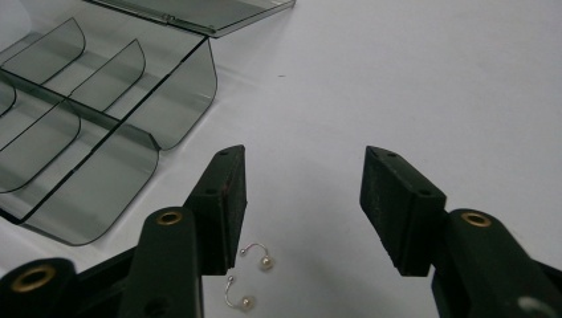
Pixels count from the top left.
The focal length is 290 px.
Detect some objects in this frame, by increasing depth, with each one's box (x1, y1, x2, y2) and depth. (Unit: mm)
pearl earring: [224, 276, 256, 311]; 129 mm
pearl earring: [240, 242, 274, 272]; 138 mm

